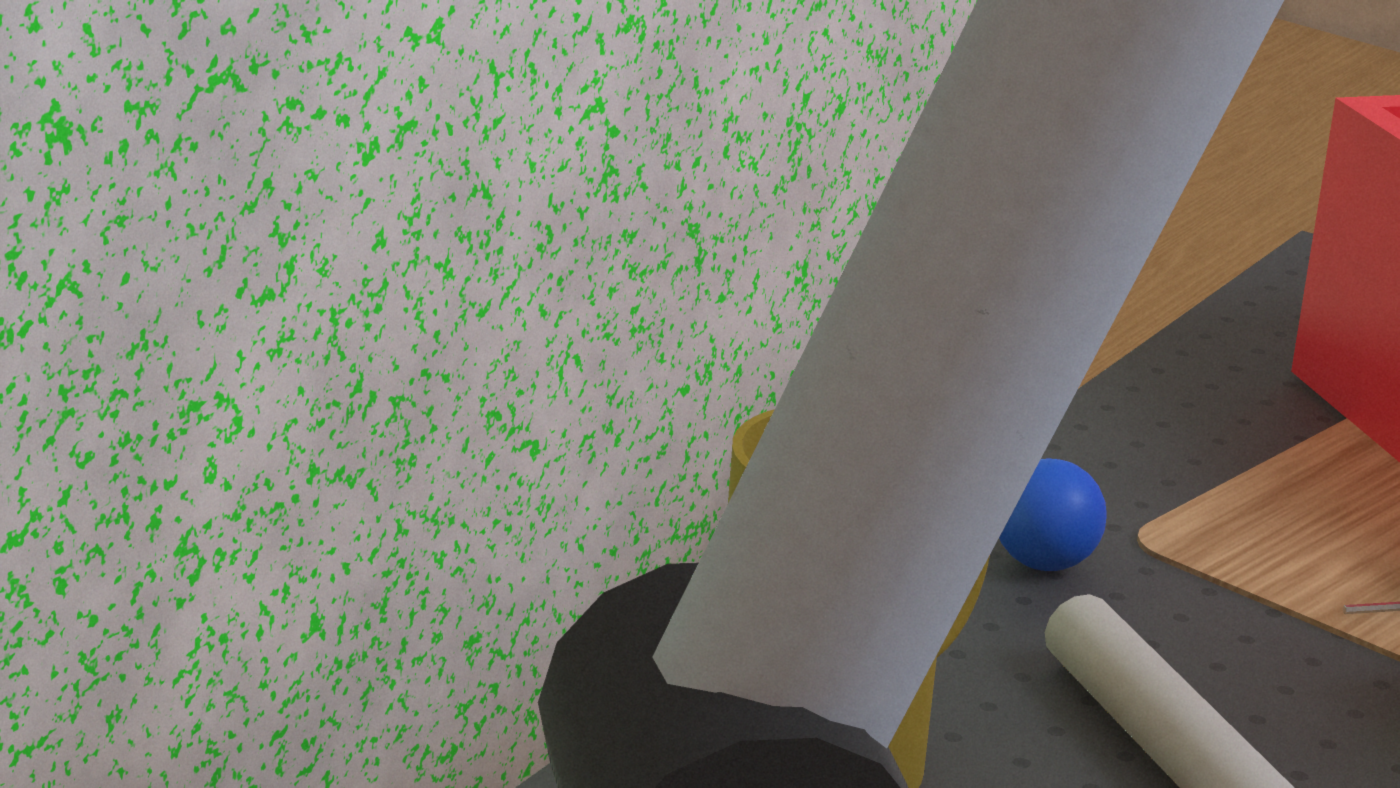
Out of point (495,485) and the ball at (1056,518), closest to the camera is the ball at (1056,518).
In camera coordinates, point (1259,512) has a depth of 107.0 cm.
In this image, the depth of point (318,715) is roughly 110.4 cm.
